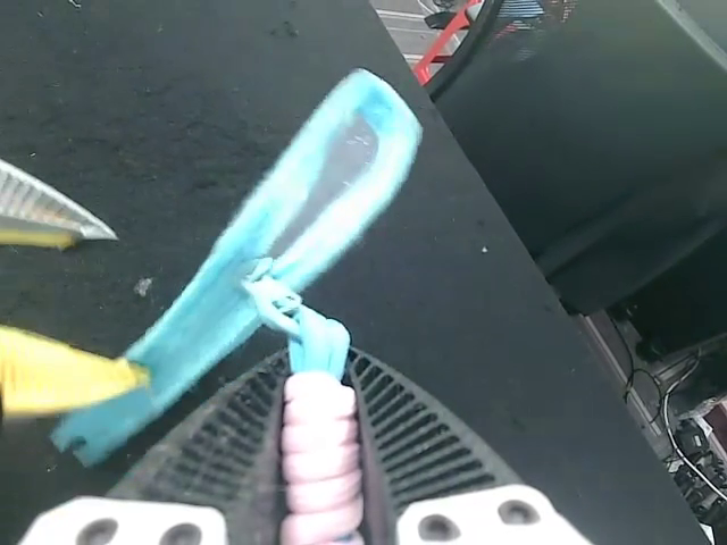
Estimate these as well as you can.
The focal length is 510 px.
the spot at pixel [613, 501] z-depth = 41 centimeters.
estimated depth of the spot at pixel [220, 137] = 42 centimeters.
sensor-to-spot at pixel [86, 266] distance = 33 centimeters.
